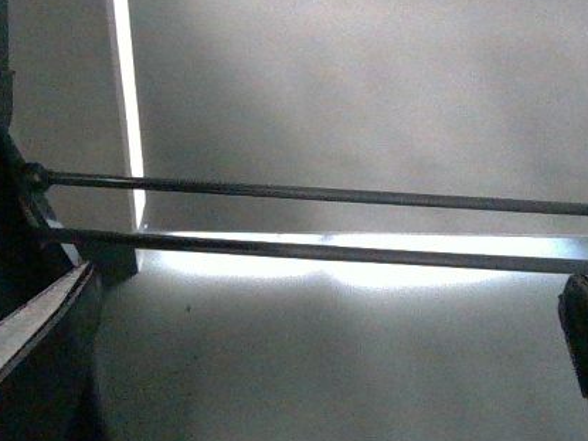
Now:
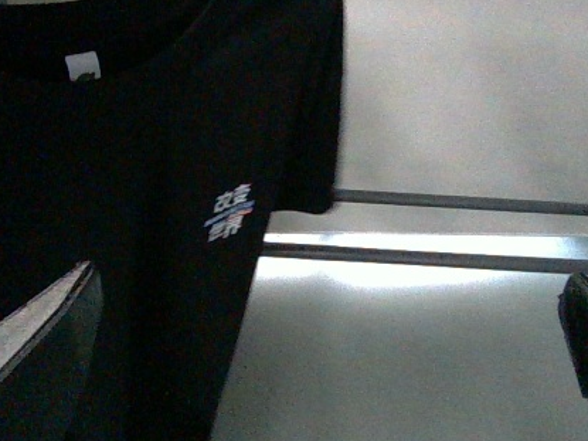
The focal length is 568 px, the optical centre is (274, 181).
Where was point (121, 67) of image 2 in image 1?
moved
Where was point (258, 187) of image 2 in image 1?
moved
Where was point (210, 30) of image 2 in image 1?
moved
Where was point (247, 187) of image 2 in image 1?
moved
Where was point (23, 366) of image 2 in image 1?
on the gripper
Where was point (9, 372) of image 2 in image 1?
on the gripper
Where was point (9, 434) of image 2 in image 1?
on the gripper
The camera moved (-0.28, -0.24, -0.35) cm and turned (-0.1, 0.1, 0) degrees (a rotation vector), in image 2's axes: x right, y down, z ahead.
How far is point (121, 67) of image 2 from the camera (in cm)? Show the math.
Match in image 1: it moved, so can't triangulate
Depth by eye ≈ 30.8 cm
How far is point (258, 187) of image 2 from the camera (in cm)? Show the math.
Match in image 1: it moved, so can't triangulate
Depth by eye ≈ 40.6 cm
